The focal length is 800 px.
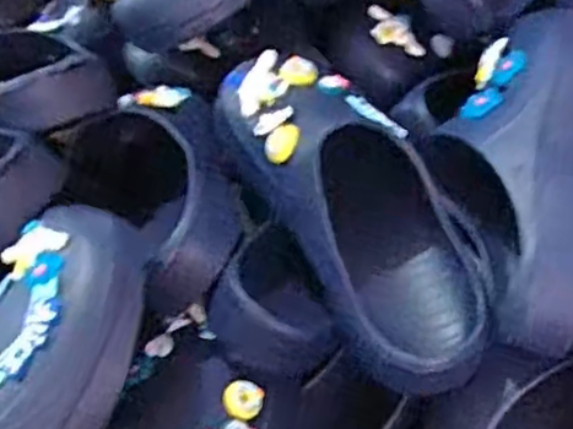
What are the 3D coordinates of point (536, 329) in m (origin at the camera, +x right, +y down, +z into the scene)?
(0.134, 0.062, 0.431)

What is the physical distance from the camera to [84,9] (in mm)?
819

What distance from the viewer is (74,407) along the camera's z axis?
419 millimetres

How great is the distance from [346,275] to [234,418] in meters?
0.117

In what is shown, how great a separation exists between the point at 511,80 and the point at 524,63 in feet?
0.049

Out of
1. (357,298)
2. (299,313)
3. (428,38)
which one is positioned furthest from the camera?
(428,38)

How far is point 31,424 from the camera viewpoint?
40.9 cm

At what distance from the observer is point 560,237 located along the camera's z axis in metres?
0.436

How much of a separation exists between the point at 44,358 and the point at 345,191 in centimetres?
19.6

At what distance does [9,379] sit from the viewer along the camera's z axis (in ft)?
1.368

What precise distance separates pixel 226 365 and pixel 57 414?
0.137 meters

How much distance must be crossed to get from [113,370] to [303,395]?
0.470ft

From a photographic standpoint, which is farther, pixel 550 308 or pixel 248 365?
pixel 248 365

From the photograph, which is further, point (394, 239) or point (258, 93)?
point (258, 93)

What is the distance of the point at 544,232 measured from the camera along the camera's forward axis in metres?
0.439

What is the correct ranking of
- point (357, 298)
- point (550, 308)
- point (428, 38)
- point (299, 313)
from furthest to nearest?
point (428, 38)
point (299, 313)
point (357, 298)
point (550, 308)

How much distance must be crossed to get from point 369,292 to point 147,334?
0.156m

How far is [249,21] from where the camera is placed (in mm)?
768

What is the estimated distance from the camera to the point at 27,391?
0.414 meters

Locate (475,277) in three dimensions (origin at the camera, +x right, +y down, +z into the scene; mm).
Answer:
(112, 38, 477)

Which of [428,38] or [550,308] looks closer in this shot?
[550,308]

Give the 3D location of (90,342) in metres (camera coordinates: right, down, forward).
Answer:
(-0.106, 0.069, 0.433)

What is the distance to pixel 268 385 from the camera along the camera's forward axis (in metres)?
0.515
